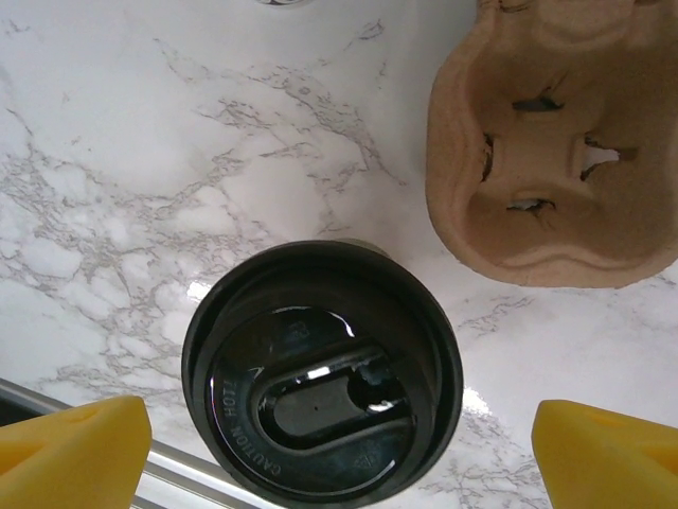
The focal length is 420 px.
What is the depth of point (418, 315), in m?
0.120
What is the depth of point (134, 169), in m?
0.238
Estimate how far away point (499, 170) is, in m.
0.198
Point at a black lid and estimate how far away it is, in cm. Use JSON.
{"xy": [319, 363], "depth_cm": 11.3}
